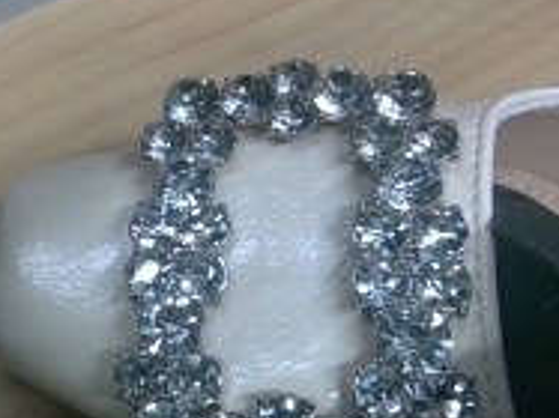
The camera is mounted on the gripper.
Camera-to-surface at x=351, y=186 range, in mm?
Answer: 89
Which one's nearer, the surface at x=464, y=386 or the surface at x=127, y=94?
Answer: surface at x=464, y=386
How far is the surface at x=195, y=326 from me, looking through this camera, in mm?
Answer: 82
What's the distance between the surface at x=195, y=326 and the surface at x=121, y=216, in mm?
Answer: 19
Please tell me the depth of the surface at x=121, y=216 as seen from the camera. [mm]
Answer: 87
